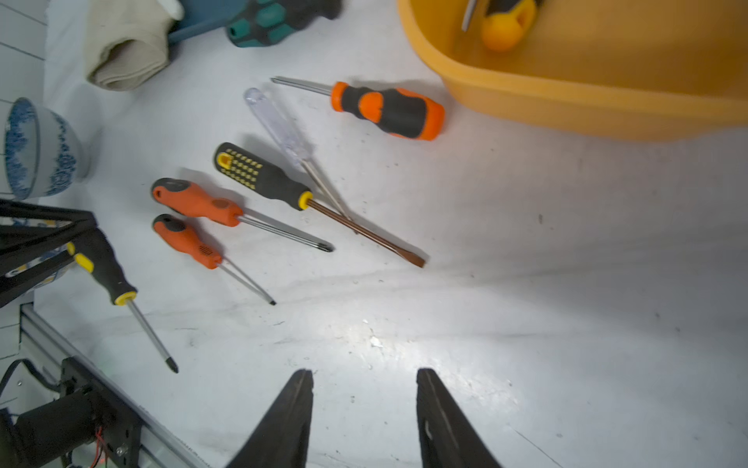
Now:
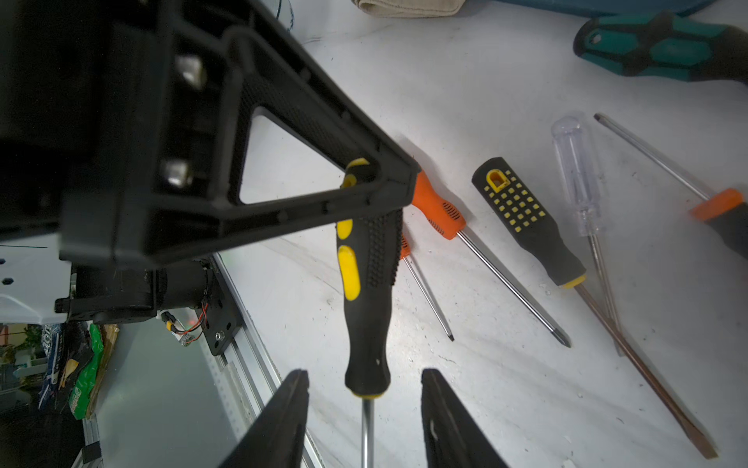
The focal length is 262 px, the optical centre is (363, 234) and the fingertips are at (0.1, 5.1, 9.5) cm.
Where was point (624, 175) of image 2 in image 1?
[305, 109]
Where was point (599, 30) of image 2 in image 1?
[230, 25]
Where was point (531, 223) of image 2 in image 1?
[256, 177]
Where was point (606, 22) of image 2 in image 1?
[230, 19]
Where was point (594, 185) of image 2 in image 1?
[289, 127]
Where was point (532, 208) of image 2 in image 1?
[252, 165]
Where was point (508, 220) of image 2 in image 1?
[245, 184]
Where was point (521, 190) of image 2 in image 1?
[241, 157]
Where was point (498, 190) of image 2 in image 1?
[229, 167]
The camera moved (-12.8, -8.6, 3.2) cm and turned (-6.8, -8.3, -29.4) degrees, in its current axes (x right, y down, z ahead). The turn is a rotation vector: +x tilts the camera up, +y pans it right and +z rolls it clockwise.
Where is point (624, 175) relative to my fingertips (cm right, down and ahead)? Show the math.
Same point in image 1: (305, 109)
Lens distortion: small
Corrected for the turn = (305, 109) rotated by (6.8, 8.3, 29.4) degrees = (421, 66)
Disparity in x = 421 − 624 = -203 px
Pixels from centre = 421 − 363 = 58 px
Depth = (focal length × move right − pixels from centre × move ahead) / disparity = (262 × (-12.8) − 58 × 3.2) / (-203) = (-3353.6 − 185.6) / (-203) = -3539.2 / (-203) = 17.4 cm
Right of the camera ≈ 17.5 cm
Down from the camera ≈ -3.7 cm
From the fingertips = (right, down, depth) − fingertips = (17.5, -3.7, 17.4) − (0.1, 5.1, 9.5) = (17.4, -8.8, 7.9) cm
If I closed now, would that point be between the fingertips? no
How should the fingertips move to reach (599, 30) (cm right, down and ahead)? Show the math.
Same point in image 1: (230, 25)
Lens distortion: small
Corrected for the turn = (230, 25) rotated by (6.8, 8.3, 29.4) degrees = (395, -56)
Disparity in x = 395 − 599 = -204 px
Pixels from centre = 395 − 363 = 32 px
Depth = (focal length × move right − pixels from centre × move ahead) / disparity = (262 × (-12.8) − 32 × 3.2) / (-204) = (-3353.6 − 102.4) / (-204) = -3456 / (-204) = 16.9 cm
Right of the camera ≈ 15.4 cm
Down from the camera ≈ -12.3 cm
From the fingertips = (right, down, depth) − fingertips = (15.4, -12.3, 16.9) − (0.1, 5.1, 9.5) = (15.3, -17.4, 7.4) cm
If I closed now, would that point be between the fingertips? no
